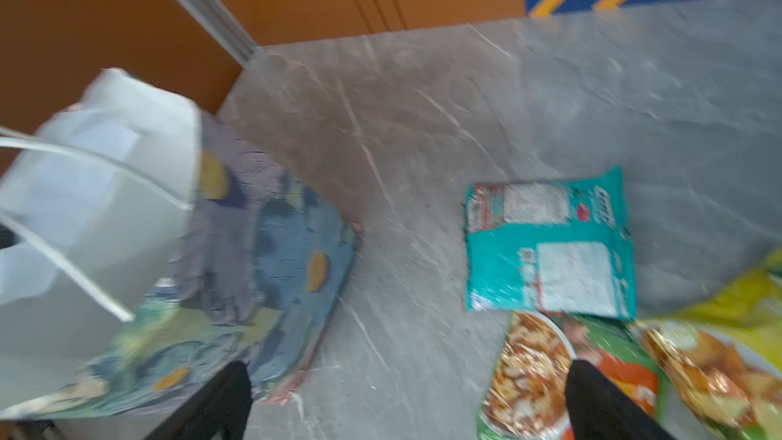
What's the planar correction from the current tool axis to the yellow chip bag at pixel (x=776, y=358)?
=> Move the gripper 0.246 meters right and 0.106 meters down.
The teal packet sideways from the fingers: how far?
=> 0.140 meters right or so.
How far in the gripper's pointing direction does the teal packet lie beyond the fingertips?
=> Looks like 0.204 meters.
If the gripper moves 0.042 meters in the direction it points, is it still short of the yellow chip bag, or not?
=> yes
